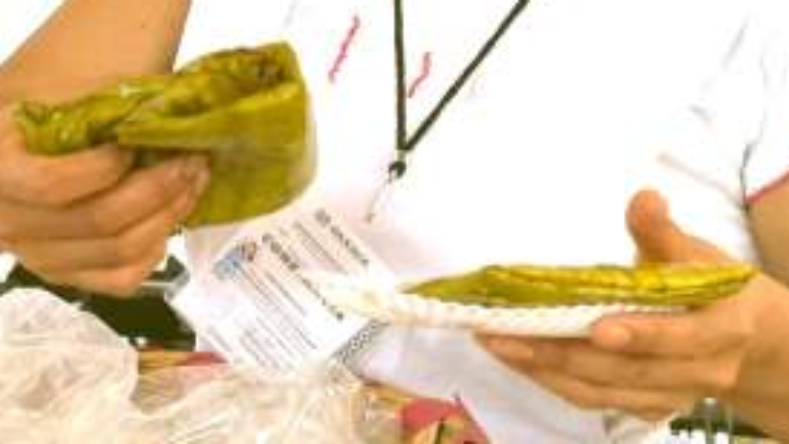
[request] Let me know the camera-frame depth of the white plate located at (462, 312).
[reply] 0.92 meters
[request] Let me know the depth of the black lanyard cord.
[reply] 1.42 meters
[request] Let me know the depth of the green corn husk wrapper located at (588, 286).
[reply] 0.92 meters
